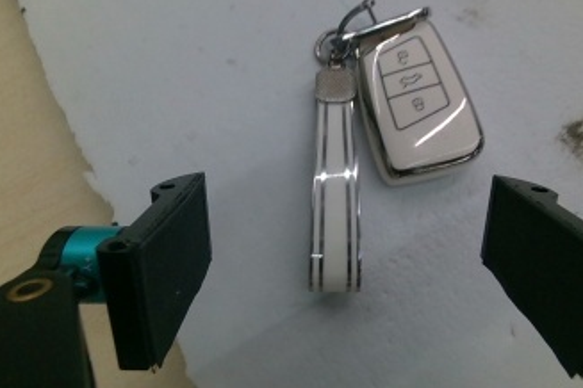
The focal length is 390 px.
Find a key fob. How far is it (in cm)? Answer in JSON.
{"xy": [419, 114], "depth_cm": 15.0}
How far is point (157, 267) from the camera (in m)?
0.07
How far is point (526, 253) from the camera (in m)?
0.09
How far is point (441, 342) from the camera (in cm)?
13.8
